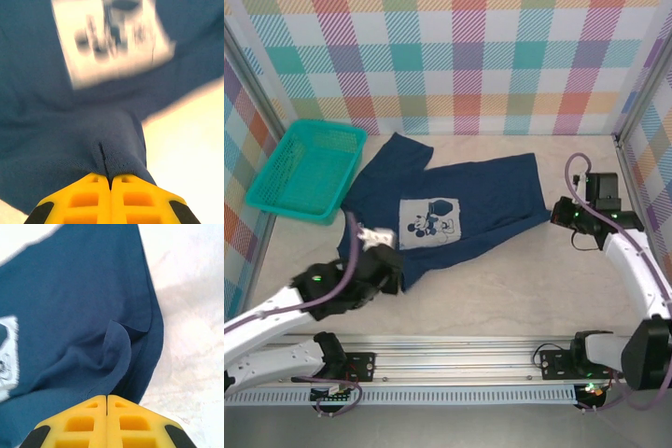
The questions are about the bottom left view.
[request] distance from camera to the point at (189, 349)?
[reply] 23.8 cm
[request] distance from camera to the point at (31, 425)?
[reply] 28.1 cm
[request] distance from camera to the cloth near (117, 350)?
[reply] 24.5 cm
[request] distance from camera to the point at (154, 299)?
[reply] 26.3 cm
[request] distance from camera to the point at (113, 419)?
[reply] 6.8 cm
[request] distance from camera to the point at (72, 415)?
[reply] 7.1 cm
